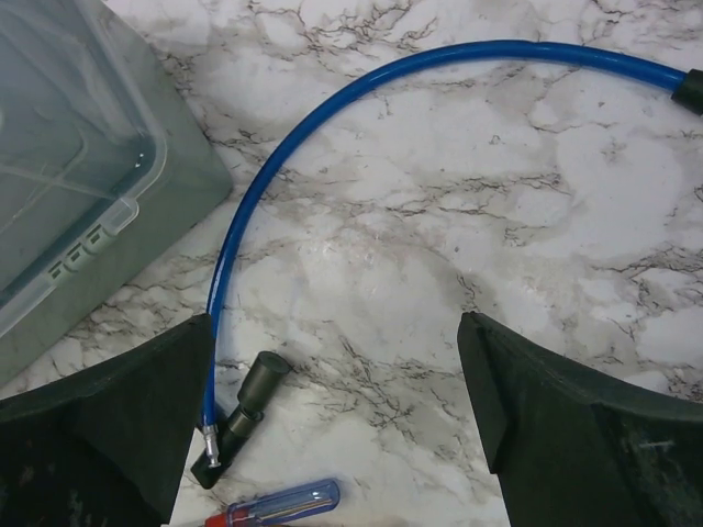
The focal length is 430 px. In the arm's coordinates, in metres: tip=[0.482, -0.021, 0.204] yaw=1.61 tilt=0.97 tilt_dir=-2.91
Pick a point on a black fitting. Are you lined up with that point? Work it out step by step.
Black fitting: at (269, 368)
Where the gripper would land if lowered straight down: (416, 308)
Error right in the image ≈ -0.107 m
Error up in the image ≈ -0.043 m
Image right, in the arm's axes = (cos(yaw), sin(yaw)) = (cos(1.61), sin(1.61)) = (-0.039, 0.999)
Image up, in the arm's axes = (-sin(yaw), cos(yaw)) = (-0.999, -0.039)
Move = error right × image right + error up × image up = -0.107 × (-0.039, 0.999) + (-0.043) × (-0.999, -0.039) = (0.047, -0.105) m
Goal = tip + move = (0.482, -0.021) + (0.047, -0.105) = (0.529, -0.126) m
Length of the move = √(0.047² + (-0.105)²) = 0.115 m
Lined up (within 0.02 m)? 0.115 ≥ 0.02, so no
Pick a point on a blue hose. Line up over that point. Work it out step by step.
Blue hose: at (648, 71)
Where the gripper would land if lowered straight down: (416, 308)
Error right in the image ≈ 0.160 m
Error up in the image ≈ 0.155 m
Image right, in the arm's axes = (cos(yaw), sin(yaw)) = (cos(1.61), sin(1.61)) = (-0.039, 0.999)
Image up, in the arm's axes = (-sin(yaw), cos(yaw)) = (-0.999, -0.039)
Move = error right × image right + error up × image up = 0.160 × (-0.039, 0.999) + 0.155 × (-0.999, -0.039) = (-0.161, 0.154) m
Goal = tip + move = (0.482, -0.021) + (-0.161, 0.154) = (0.321, 0.133) m
Length of the move = √((-0.161)² + 0.154²) = 0.223 m
Lined up before moving (within 0.02 m)? 0.223 ≥ 0.02, so no
